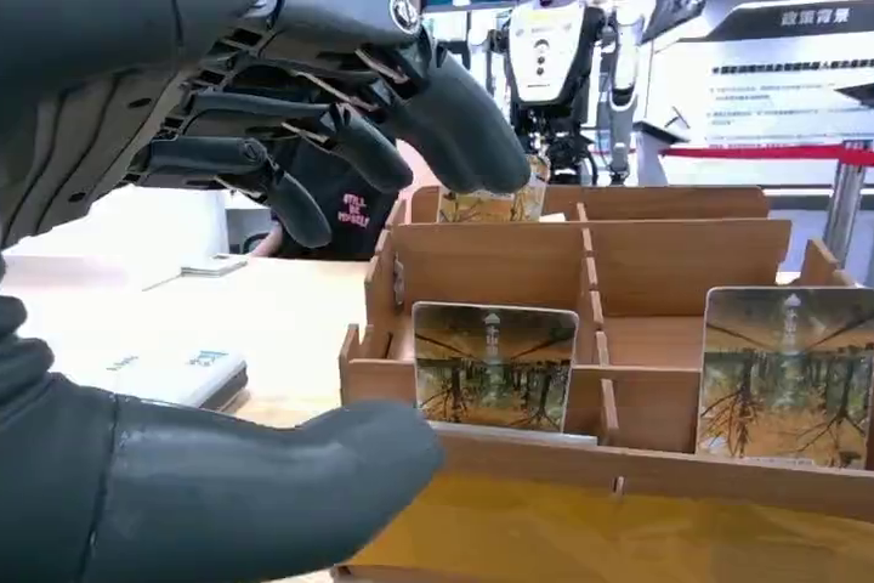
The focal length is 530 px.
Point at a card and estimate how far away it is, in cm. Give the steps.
Pixel: (792, 337)
Edge pixels: (703, 366), (871, 379)
Size in the image = √((871 − 703)² + (379 − 366)²) = 169 px
Real size ≈ 5.6 cm
Distance = focal length × real size / size in the image = 530 × 5.6 / 169 = 17.6 cm
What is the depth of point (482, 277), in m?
0.29
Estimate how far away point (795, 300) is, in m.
0.18
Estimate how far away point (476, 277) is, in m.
0.29
